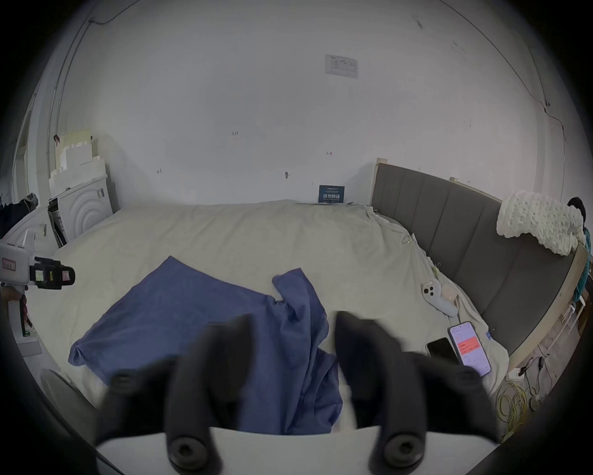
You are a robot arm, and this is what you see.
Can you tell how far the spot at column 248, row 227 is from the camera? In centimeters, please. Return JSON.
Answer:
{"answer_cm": 76.7}
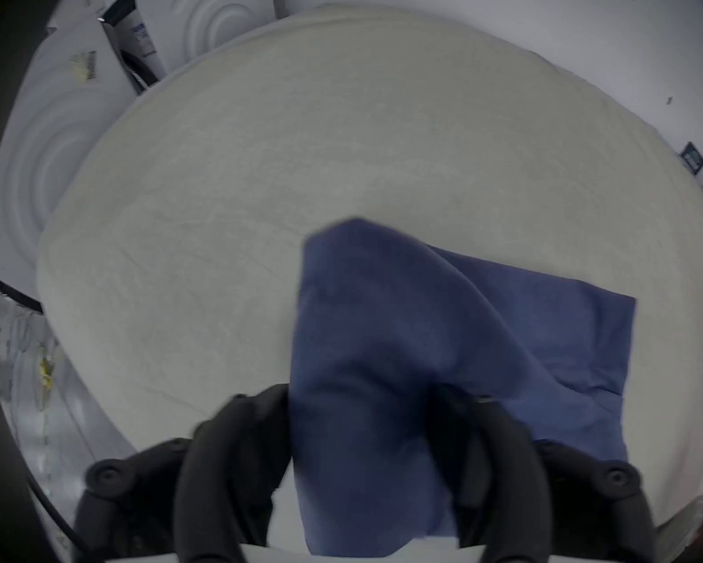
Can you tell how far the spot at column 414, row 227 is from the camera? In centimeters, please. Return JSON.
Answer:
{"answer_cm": 18.5}
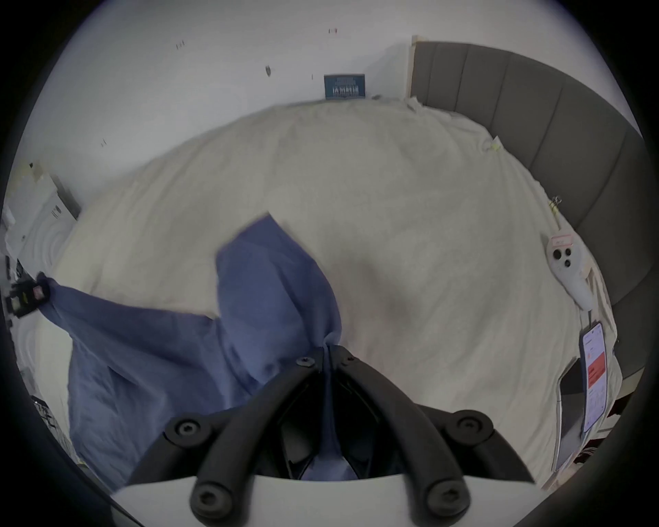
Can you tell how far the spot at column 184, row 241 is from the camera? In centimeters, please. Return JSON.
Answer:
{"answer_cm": 21.5}
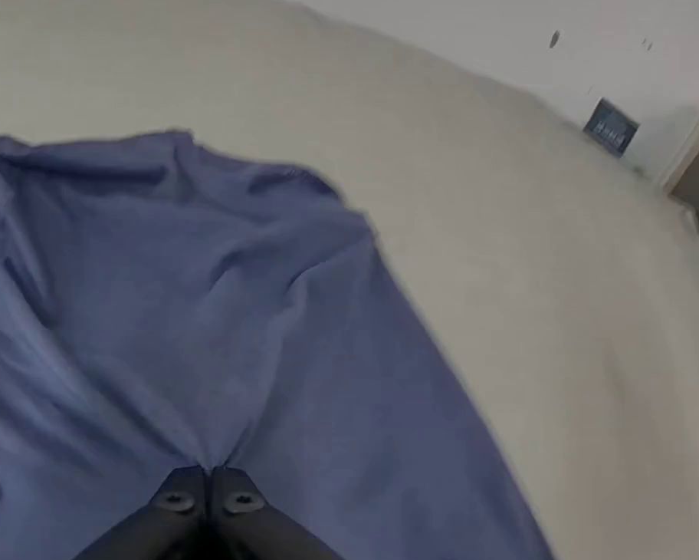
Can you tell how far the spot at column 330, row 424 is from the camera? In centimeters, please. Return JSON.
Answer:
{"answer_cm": 21.6}
